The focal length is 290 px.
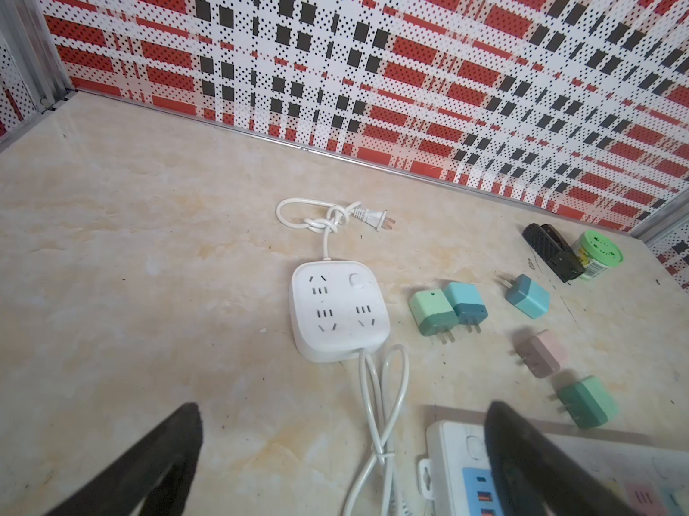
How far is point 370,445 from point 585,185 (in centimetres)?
69.0

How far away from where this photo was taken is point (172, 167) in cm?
39.0

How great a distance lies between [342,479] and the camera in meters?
0.24

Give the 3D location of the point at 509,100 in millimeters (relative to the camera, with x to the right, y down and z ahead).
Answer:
(287, -258, 506)

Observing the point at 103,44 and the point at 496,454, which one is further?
the point at 103,44

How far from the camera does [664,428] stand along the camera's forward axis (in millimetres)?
359

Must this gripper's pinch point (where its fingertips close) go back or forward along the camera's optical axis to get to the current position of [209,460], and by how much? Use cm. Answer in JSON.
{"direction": "forward", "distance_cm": 12.7}

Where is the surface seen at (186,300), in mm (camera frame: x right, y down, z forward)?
(-157, 40, 288)

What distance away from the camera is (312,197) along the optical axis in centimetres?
43.3

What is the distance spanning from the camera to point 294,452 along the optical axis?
0.24 meters

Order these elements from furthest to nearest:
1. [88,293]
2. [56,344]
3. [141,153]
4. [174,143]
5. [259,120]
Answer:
[259,120]
[174,143]
[141,153]
[88,293]
[56,344]

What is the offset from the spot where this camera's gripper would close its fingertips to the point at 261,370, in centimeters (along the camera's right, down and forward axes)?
(-7.6, 4.8, 17.5)

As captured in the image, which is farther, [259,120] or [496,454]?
[259,120]

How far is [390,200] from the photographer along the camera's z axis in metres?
0.48

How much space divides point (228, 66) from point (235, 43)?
1.36 inches

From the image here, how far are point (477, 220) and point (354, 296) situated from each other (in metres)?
0.32

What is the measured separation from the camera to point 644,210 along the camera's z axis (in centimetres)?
66.4

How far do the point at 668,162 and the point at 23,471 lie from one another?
1.00 metres

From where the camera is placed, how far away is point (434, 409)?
0.30 m

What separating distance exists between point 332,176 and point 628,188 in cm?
65.1

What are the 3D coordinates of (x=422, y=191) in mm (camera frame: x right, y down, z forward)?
(142, -113, 529)

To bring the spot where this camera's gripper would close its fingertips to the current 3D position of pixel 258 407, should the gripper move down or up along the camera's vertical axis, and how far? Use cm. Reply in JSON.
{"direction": "down", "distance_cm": 7.1}

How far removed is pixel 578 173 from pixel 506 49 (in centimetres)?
32.3

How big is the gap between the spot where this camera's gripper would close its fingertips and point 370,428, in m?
0.17

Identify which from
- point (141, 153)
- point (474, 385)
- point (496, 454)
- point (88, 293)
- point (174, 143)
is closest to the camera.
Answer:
point (496, 454)

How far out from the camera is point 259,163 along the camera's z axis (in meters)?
0.45

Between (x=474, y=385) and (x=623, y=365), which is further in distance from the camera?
(x=623, y=365)
